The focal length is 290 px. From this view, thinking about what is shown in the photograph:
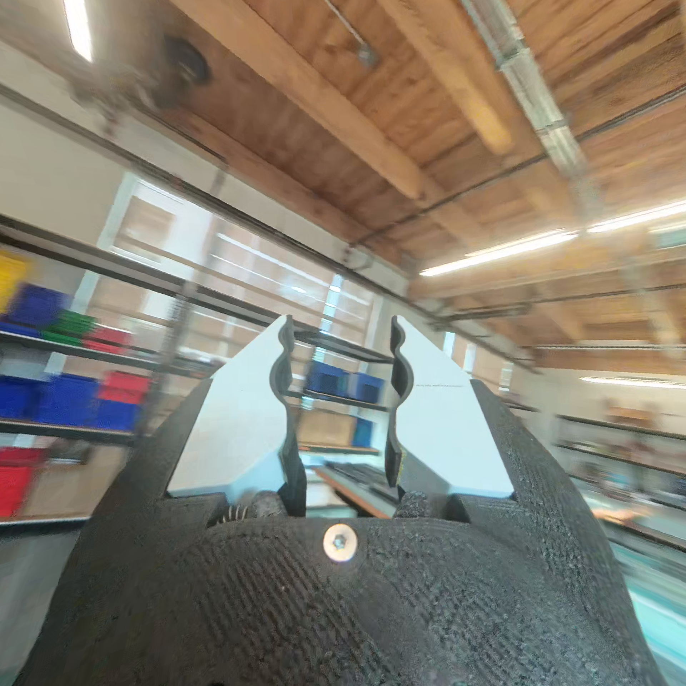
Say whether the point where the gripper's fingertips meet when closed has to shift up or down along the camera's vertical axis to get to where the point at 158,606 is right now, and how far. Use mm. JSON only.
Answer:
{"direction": "down", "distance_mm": 53}

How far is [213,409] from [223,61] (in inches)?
123.95

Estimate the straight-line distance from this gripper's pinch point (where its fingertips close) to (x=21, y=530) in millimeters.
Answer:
2752

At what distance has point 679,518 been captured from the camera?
15.982 ft

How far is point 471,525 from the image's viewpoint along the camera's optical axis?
0.056 meters

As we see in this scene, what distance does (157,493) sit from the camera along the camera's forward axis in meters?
0.062

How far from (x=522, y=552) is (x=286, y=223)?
3.697 m

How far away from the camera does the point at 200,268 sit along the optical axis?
288.1 cm

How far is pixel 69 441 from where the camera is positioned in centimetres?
201.3

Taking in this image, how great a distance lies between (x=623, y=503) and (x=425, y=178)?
4187mm

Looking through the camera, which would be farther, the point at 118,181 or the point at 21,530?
the point at 118,181

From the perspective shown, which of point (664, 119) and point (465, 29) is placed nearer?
point (465, 29)

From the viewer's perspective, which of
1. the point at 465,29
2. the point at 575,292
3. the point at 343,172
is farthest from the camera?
the point at 575,292

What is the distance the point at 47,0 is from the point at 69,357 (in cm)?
250.0

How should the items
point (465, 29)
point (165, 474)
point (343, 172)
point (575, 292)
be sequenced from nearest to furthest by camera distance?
point (165, 474), point (465, 29), point (343, 172), point (575, 292)

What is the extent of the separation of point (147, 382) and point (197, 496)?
248.6 centimetres

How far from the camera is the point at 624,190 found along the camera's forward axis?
250.8 centimetres

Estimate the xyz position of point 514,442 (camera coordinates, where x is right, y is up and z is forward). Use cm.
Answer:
(4.3, -2.5, 7.2)

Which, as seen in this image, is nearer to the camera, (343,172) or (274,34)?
(274,34)

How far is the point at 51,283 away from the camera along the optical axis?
225.4 cm

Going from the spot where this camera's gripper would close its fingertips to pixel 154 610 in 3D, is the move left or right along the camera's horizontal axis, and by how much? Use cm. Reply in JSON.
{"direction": "left", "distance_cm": 2.8}

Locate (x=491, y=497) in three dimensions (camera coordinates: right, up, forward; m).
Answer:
(0.031, -0.033, 0.061)

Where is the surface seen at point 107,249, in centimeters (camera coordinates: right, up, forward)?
(-201.8, 80.0, 246.5)

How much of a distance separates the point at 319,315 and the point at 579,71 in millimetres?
2936

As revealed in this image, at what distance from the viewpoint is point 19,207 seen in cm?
216.6

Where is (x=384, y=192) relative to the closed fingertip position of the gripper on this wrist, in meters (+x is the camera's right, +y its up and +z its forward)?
(0.463, 1.660, 3.045)

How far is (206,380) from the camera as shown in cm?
9.2
